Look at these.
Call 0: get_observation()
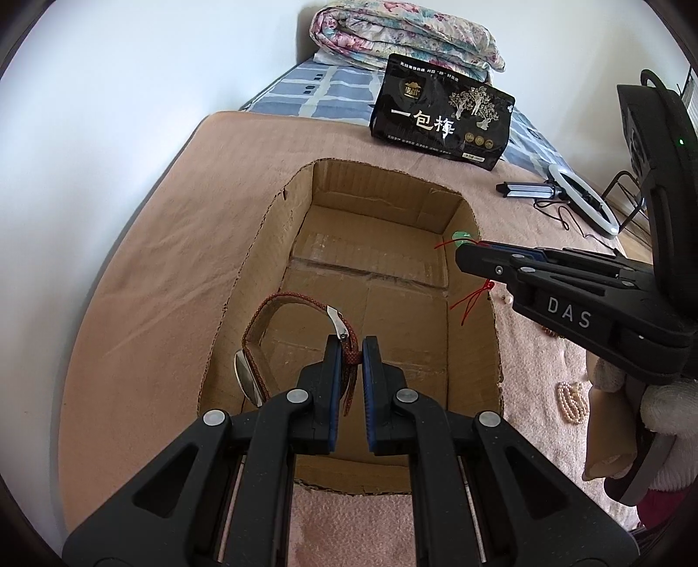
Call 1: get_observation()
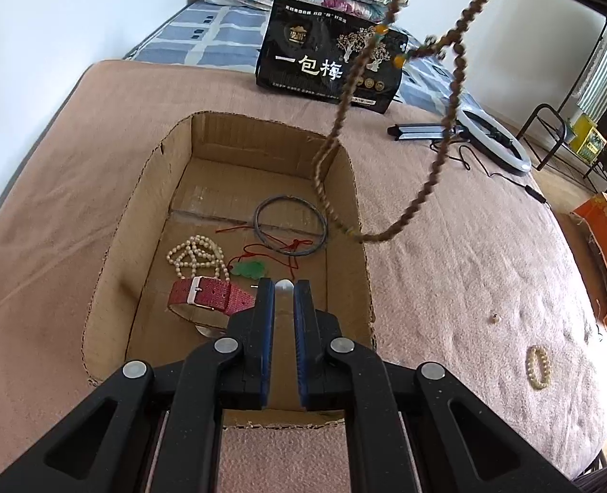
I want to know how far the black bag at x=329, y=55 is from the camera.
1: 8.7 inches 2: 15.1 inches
2: 15.1 inches
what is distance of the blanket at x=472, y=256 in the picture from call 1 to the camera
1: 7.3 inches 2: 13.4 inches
2: 13.4 inches
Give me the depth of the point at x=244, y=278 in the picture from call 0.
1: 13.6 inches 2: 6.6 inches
2: 6.6 inches
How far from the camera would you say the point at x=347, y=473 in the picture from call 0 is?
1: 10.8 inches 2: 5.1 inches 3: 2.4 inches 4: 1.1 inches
2: 5.1 inches
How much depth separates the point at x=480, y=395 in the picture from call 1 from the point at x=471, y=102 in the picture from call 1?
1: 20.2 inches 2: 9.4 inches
1: 20.2 inches
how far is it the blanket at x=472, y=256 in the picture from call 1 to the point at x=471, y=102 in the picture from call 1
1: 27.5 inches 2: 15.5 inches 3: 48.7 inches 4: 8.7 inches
1: 27.5 inches
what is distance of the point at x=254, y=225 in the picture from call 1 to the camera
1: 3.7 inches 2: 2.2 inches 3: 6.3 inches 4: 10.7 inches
4: 10.7 inches
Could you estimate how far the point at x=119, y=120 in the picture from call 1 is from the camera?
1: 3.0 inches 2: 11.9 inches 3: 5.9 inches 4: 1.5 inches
2: 11.9 inches
